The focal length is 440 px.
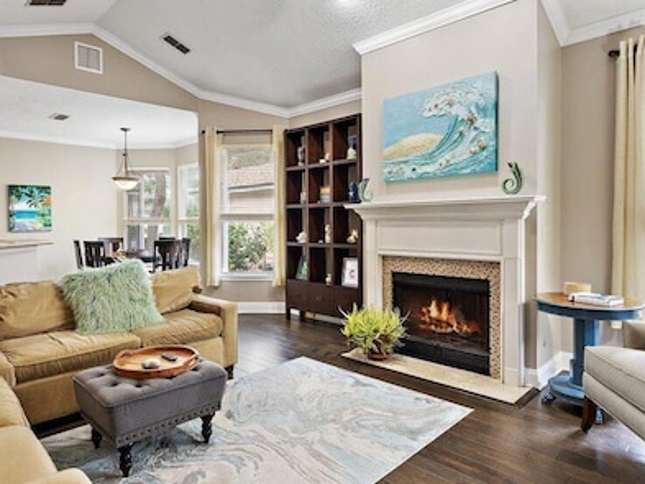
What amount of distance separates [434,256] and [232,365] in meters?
1.93

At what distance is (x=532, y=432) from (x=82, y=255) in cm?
676

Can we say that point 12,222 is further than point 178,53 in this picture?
Yes

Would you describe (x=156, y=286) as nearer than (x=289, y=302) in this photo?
Yes

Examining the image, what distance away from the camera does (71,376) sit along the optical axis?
264 cm

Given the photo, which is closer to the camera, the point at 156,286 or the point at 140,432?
the point at 140,432

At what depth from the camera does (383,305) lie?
4.27 m

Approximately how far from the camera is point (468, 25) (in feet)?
11.8

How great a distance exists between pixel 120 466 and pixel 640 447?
9.23 feet

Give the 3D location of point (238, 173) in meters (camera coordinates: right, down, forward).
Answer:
(-1.20, -0.97, 6.08)

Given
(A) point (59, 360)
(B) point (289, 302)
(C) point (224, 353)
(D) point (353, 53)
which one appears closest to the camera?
(A) point (59, 360)

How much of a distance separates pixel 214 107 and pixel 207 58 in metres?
1.02

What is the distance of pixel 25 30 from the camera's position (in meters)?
4.15

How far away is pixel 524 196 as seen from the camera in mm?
3298

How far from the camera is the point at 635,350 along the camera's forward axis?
268 cm

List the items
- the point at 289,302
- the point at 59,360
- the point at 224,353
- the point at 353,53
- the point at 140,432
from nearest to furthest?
the point at 140,432
the point at 59,360
the point at 224,353
the point at 353,53
the point at 289,302

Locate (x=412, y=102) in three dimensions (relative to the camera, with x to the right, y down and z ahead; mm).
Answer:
(770, -1223, 3879)

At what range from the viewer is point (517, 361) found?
3.45 m

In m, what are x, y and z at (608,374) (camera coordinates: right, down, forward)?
(1.50, 0.70, 2.47)

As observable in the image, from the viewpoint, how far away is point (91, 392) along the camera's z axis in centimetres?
217

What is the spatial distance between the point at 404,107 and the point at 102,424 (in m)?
3.30

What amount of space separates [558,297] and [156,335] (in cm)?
287

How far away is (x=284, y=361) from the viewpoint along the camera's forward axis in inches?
156
